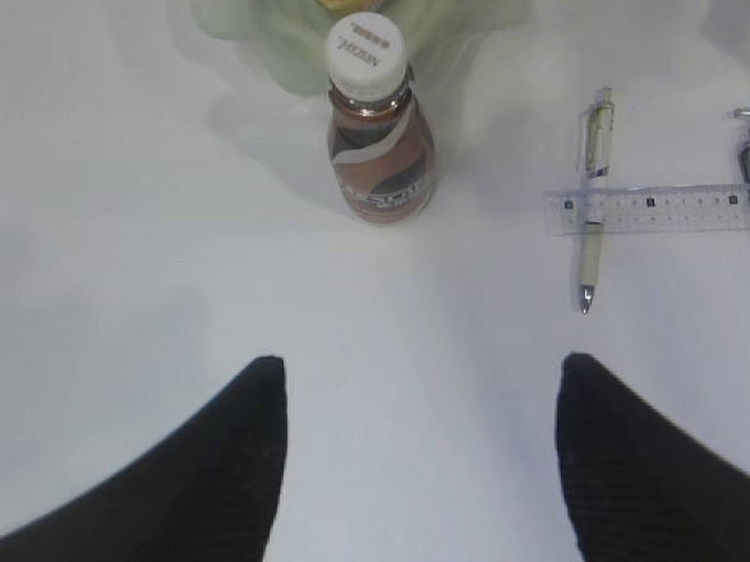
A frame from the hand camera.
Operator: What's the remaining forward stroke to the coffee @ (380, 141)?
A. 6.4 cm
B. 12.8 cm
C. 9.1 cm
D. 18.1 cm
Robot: D. 18.1 cm
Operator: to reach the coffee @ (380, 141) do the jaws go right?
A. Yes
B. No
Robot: B. No
